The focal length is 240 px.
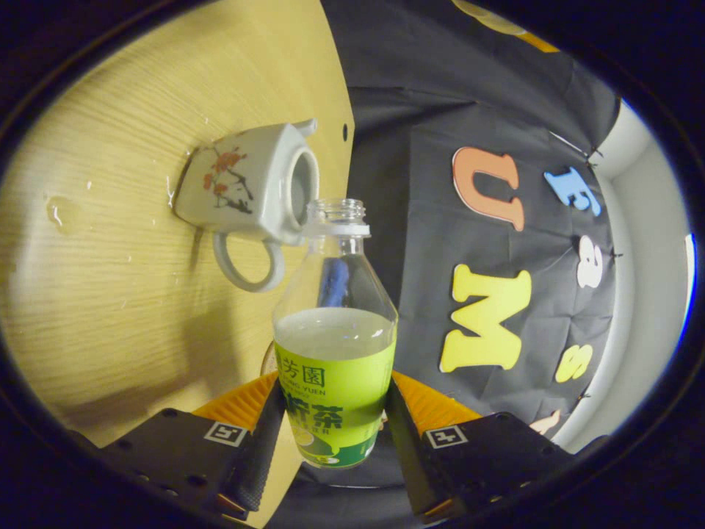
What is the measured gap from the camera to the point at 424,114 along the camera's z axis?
70.1cm

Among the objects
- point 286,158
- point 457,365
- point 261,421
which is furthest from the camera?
point 457,365

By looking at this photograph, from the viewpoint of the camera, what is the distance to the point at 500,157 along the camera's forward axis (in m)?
0.689

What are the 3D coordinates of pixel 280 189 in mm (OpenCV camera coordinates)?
(-31, -37, 94)

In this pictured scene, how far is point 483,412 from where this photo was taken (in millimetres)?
564

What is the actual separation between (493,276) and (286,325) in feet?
2.337

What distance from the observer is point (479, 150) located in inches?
27.09

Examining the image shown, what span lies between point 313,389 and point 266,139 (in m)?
0.128

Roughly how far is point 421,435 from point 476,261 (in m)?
0.678

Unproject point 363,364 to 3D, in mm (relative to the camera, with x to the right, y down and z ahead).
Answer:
(5, 46, 89)

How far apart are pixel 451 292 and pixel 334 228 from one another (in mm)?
611

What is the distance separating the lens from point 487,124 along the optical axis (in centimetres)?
70.7

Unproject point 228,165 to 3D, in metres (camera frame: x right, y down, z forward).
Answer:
(-0.056, -0.052, 0.087)

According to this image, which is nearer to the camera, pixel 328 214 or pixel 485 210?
pixel 328 214

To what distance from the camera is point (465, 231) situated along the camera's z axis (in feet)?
2.133

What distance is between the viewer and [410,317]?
2.010 feet

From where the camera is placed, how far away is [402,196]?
657 mm

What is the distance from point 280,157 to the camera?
0.089m

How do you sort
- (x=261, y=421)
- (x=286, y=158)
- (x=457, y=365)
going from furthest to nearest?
(x=457, y=365), (x=286, y=158), (x=261, y=421)

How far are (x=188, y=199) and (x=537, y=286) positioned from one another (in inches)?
36.37

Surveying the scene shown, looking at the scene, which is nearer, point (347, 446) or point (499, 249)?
point (347, 446)

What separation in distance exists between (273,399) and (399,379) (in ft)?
0.228

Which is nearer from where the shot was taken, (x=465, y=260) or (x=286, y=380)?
(x=286, y=380)
